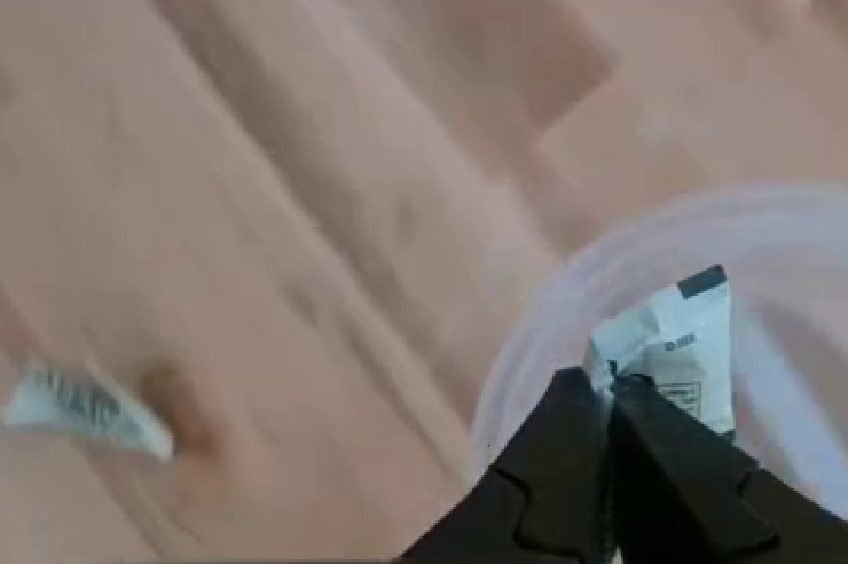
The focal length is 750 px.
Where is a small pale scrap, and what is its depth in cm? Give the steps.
Pixel: (72, 402)
Edge pixels: (87, 438), (100, 375)
Size in pixels = sqrt((100 - 87)^2 + (438 - 375)^2) = 64 px
Actual size ≈ 1.9 cm
Depth = focal length * actual size / size in pixels = 750 * 1.9 / 64 = 22.3 cm
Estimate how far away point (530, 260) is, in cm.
19.2
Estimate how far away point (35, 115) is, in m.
0.23
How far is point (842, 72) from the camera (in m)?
0.18
